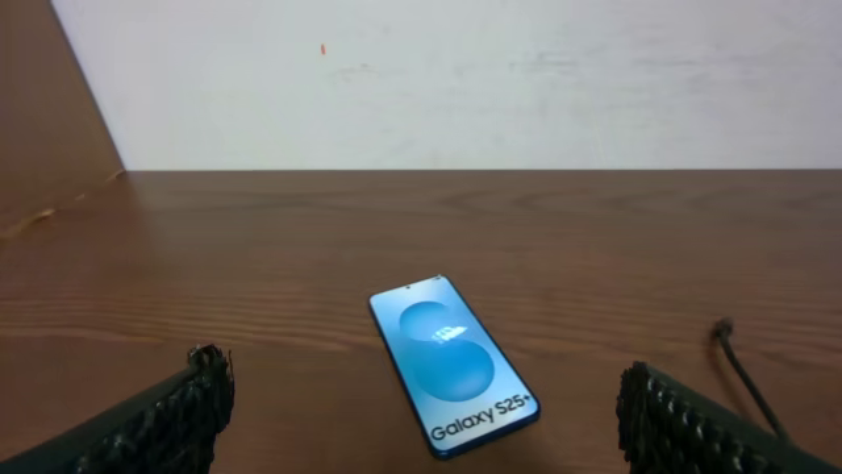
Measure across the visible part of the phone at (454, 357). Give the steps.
Physical size: about 7.4 cm
Edges: (402, 381), (493, 341)
Size in pixels = sqrt((493 - 402)^2 + (381 - 341)^2) = 99 px
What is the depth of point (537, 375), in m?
0.30
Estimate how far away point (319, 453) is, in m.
0.26
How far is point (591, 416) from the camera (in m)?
0.27
